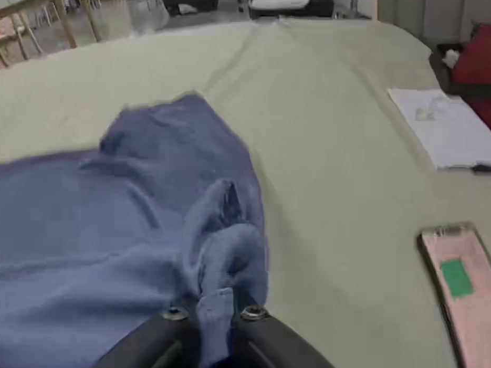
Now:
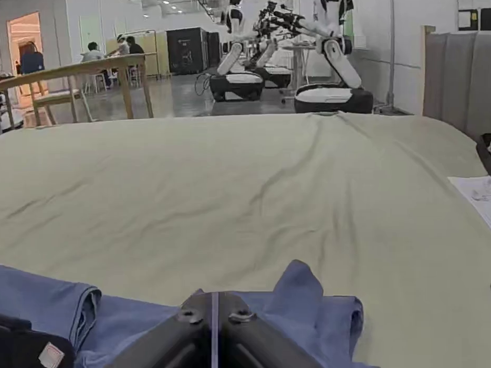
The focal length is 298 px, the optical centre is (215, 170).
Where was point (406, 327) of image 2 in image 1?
[279, 295]
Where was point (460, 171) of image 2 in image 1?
[406, 82]
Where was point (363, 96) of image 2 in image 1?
[322, 0]
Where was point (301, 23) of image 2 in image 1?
out of view
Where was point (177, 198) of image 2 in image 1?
[74, 137]
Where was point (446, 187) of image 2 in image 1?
[383, 104]
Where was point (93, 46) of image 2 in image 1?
out of view
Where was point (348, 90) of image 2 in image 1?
out of view
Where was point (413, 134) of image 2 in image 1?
[361, 41]
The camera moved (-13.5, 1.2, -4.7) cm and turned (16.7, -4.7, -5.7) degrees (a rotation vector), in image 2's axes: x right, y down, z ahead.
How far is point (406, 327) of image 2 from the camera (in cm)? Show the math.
Match in image 1: (279, 295)
Lens distortion: too large to triangulate
Depth by eye ≈ 23.4 cm
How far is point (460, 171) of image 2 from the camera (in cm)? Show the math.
Match in image 1: (406, 82)
Lens distortion: too large to triangulate
Depth by eye ≈ 52.8 cm
